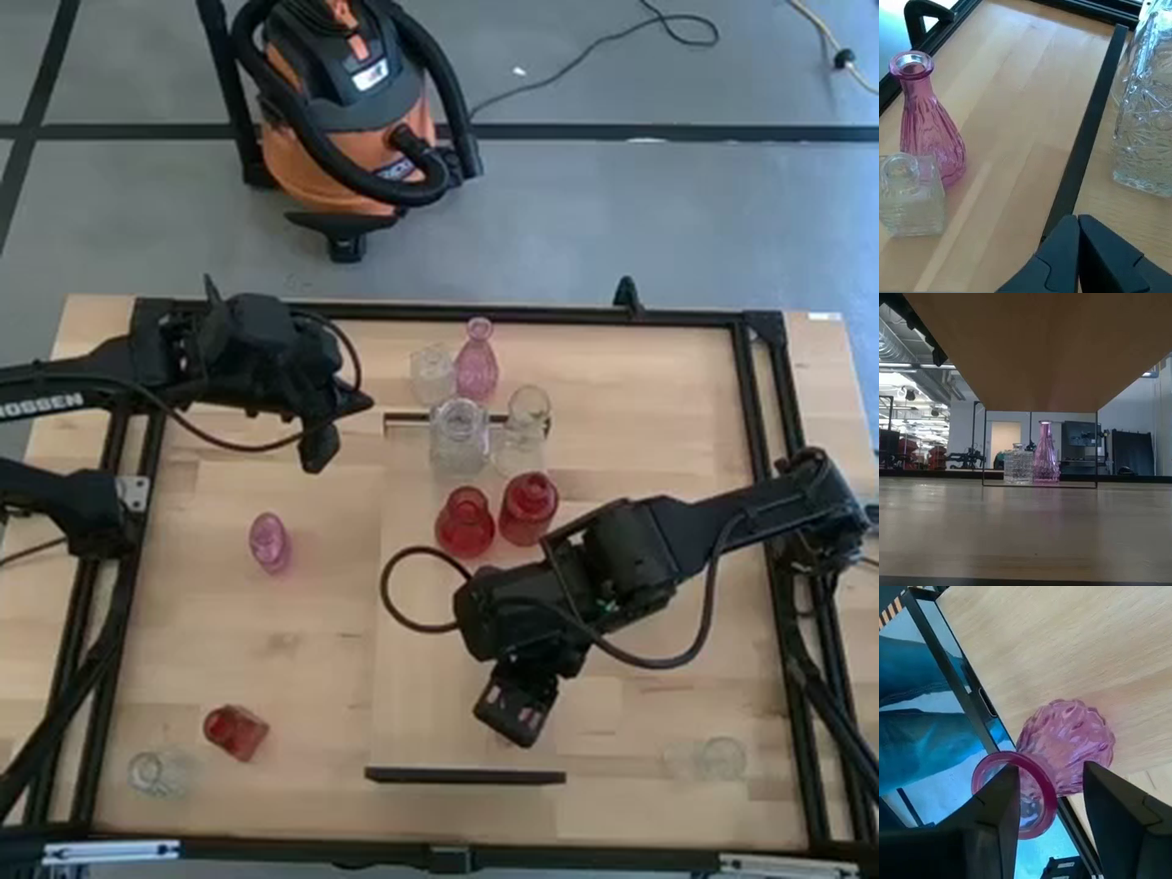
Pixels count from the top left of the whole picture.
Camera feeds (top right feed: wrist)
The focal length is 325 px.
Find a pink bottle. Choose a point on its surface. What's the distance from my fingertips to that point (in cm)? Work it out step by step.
Where the fingertips would meet: pixel (1075, 228), depth ≈ 11.0 cm
Pink bottle: pixel (927, 123), depth ≈ 30.0 cm
Ahead = object depth - fingertip depth = 30.0 - 11.0 = 19.0 cm
Right of the fingertips ≈ -11.9 cm
Down from the fingertips ≈ -6.4 cm
Total distance = sqrt(ahead^2 + right^2 + down^2) = sqrt(19.0^2 + (-11.9)^2 + (-6.4)^2) = 23.3 cm
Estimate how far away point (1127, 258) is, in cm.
7.3
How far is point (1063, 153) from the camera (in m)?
0.41
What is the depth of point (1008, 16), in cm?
56.6
